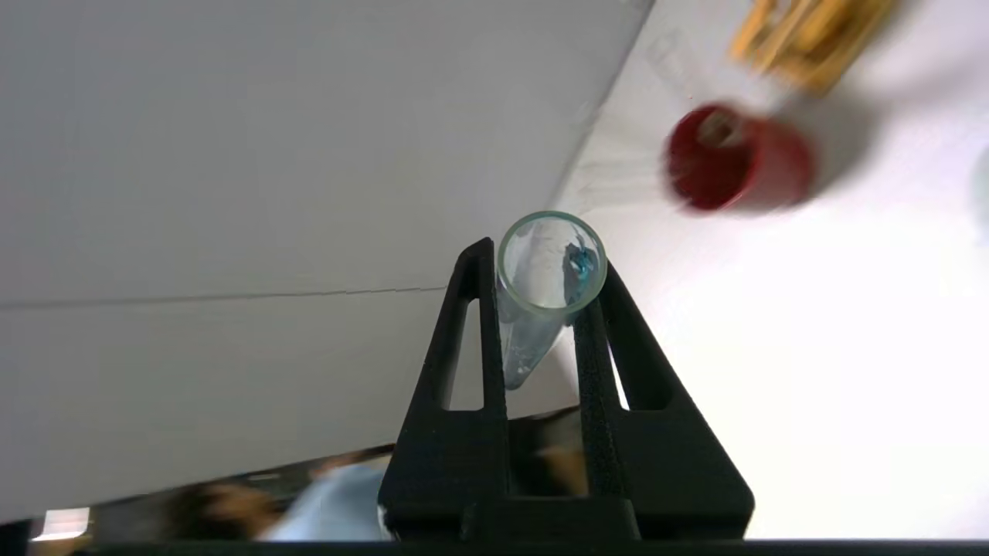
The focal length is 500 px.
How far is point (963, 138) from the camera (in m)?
0.306
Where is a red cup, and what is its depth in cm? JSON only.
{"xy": [719, 133], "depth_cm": 38.2}
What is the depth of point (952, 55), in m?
0.310
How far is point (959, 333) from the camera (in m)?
0.311
